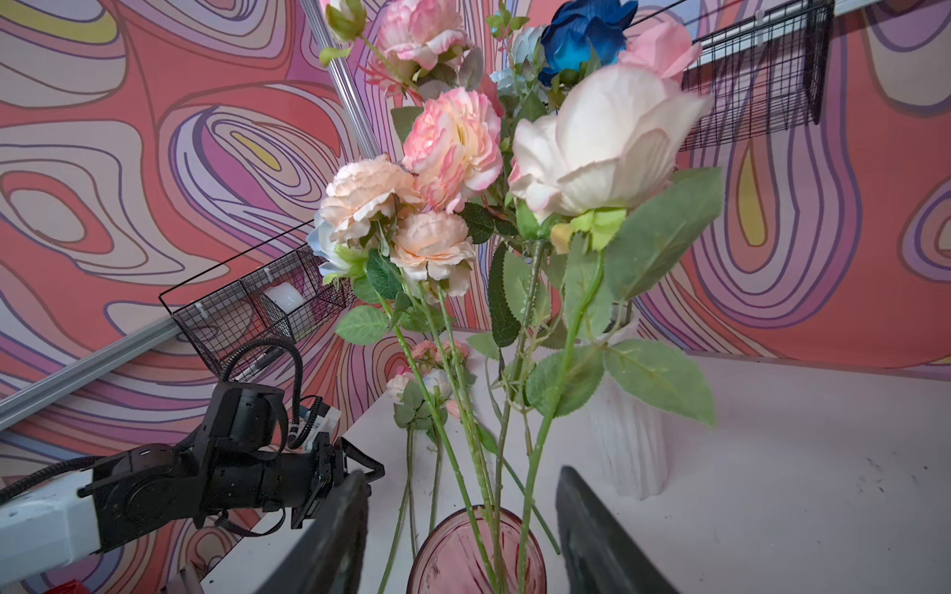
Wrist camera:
Once the photo is flipped left to right, which side of the frame holds the tall fluted white vase, right or left? Format: JSON
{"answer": "left"}
Taking the top-left corner as the origin, which would have the minimum y pixel coordinate, the tall fluted white vase or the artificial roses at (452,144)? Format: JSON
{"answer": "the artificial roses"}
Measuring sideways from the tall fluted white vase, which edge of the frame, right or left, could a ruler reach in the shortest distance? Format: JSON
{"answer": "right"}
A scanner reads this picture one horizontal line at a time, beginning with the top line. Which of the artificial roses at (452,144) or the tall fluted white vase does it reach first? Format: JSON
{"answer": "the artificial roses"}
Relative to the artificial roses at (452,144), does the tall fluted white vase belong to the foreground or the background of the shot? Format: JSON
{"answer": "the background"}
